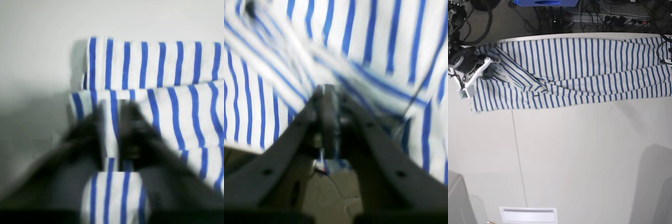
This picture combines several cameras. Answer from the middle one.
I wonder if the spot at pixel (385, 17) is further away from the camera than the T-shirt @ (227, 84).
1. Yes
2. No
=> 2. No
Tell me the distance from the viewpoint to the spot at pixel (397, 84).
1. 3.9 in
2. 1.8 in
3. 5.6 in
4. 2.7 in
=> 3. 5.6 in
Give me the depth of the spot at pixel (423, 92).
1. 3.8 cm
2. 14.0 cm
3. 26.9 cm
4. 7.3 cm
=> 2. 14.0 cm
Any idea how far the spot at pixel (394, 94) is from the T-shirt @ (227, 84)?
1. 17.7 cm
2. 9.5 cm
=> 1. 17.7 cm
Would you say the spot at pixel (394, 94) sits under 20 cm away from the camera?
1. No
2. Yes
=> 2. Yes
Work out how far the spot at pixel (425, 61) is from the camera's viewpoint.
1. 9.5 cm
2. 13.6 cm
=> 2. 13.6 cm
